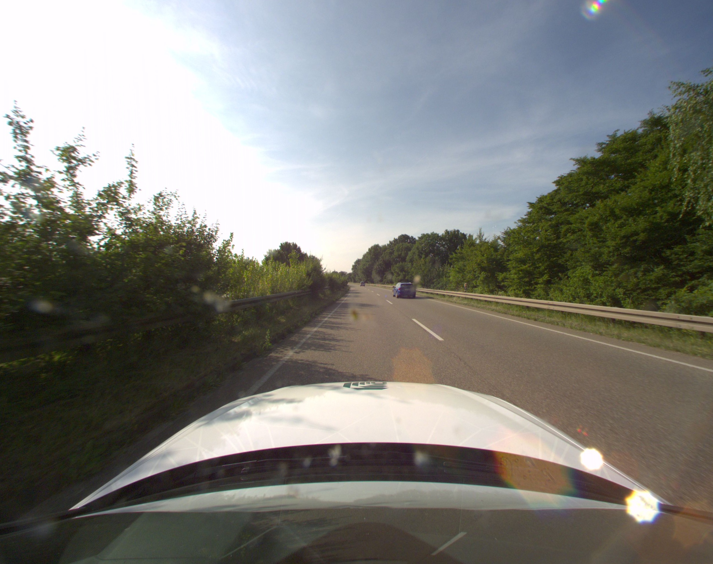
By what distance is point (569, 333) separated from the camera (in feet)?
24.3

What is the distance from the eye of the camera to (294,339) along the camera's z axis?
7256 mm

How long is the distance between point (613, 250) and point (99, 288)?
15.9 meters

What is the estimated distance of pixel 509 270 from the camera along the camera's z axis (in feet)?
60.4

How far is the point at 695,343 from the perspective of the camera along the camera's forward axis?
212 inches

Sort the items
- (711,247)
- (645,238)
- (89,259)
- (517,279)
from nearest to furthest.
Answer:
(89,259), (711,247), (645,238), (517,279)

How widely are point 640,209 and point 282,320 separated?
13.9 metres

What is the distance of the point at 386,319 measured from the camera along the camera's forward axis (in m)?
10.8

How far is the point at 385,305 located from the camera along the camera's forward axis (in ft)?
56.2

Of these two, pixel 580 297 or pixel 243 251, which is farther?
pixel 580 297

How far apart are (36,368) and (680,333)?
1102cm

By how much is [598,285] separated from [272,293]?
13198mm

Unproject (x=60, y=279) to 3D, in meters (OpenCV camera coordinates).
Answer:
(-3.38, -0.01, 3.00)

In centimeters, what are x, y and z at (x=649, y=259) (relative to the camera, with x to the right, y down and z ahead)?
(1193, -86, 1104)

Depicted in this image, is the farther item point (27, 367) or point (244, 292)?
point (244, 292)

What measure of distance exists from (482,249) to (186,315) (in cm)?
2061

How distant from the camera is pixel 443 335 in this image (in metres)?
7.35

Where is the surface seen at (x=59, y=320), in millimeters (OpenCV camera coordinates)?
(-3201, 418, 2825)

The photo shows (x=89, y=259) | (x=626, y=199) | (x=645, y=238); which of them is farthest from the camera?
(x=626, y=199)

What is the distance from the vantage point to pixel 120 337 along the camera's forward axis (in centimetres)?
388

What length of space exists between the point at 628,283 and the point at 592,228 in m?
3.17

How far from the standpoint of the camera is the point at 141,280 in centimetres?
357

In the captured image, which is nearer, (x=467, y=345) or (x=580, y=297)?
(x=467, y=345)
